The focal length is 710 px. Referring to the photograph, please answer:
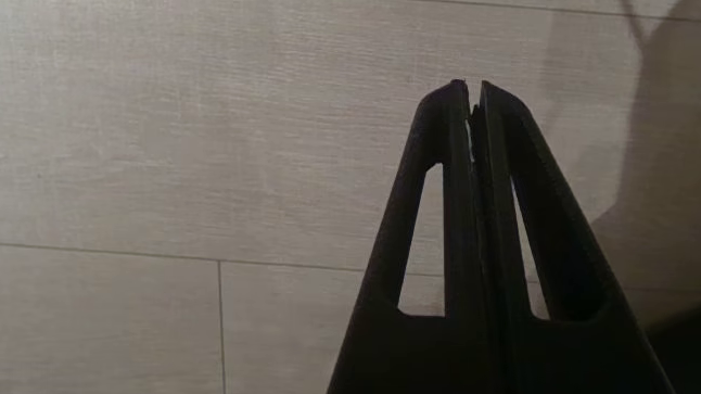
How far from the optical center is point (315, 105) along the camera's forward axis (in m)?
0.46

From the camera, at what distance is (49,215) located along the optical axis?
0.51 m

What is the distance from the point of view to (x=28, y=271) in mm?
539

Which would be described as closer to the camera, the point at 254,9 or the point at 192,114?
the point at 254,9

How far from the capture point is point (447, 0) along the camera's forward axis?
41.8 centimetres

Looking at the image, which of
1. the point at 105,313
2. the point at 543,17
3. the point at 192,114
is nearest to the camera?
the point at 543,17

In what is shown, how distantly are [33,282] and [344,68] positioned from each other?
11.28 inches

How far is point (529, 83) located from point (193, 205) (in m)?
0.24

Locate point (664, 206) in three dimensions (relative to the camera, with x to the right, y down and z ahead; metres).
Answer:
(0.215, 0.007, 0.468)

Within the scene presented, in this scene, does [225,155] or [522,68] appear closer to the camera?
[522,68]

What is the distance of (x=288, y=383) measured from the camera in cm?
56.4

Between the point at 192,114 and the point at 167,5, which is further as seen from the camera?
the point at 192,114

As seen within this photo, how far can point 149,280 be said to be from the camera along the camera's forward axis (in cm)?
53.2

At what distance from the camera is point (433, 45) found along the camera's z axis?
0.43m

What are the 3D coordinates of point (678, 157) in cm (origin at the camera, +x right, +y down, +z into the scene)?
(21.8, -2.6, 45.1)

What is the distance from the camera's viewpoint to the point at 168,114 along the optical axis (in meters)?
0.47

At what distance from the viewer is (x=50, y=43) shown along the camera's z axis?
1.491 ft

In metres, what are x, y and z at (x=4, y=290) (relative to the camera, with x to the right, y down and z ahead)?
(-0.253, 0.067, 0.549)

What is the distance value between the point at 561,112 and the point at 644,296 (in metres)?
0.16

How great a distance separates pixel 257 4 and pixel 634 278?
0.32m

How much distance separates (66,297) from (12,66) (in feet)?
0.58

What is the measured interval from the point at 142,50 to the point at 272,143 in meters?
0.10

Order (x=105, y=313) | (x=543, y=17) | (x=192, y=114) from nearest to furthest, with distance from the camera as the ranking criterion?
1. (x=543, y=17)
2. (x=192, y=114)
3. (x=105, y=313)
